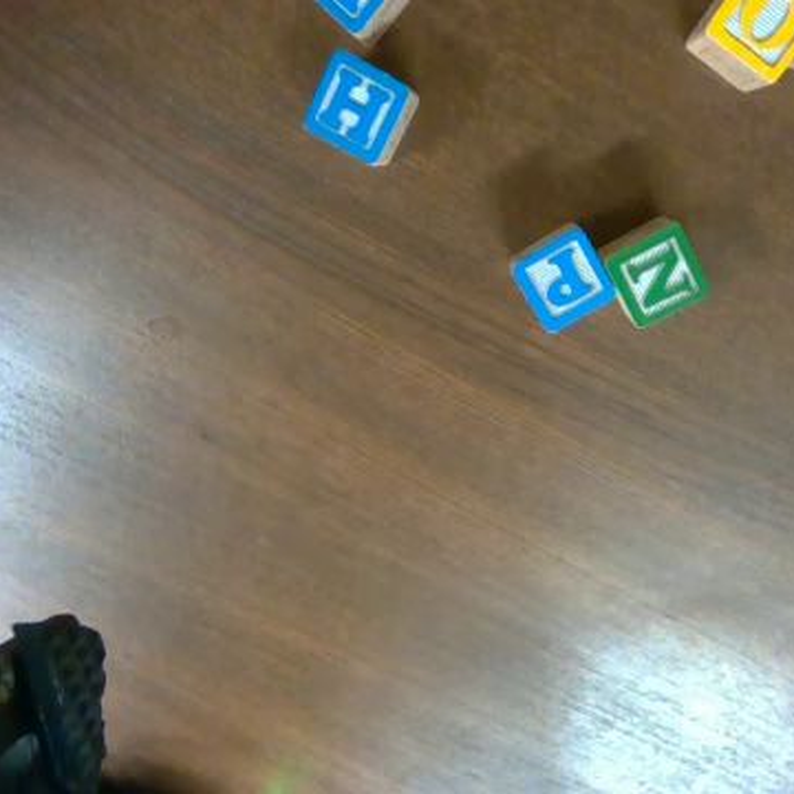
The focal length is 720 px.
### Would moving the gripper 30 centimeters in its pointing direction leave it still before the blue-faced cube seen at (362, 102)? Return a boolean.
false

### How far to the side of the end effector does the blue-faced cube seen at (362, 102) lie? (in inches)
1.3 inches to the left

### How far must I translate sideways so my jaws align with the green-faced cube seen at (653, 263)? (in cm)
7.3 centimeters to the right

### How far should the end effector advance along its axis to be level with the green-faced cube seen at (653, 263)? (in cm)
18.8 centimeters

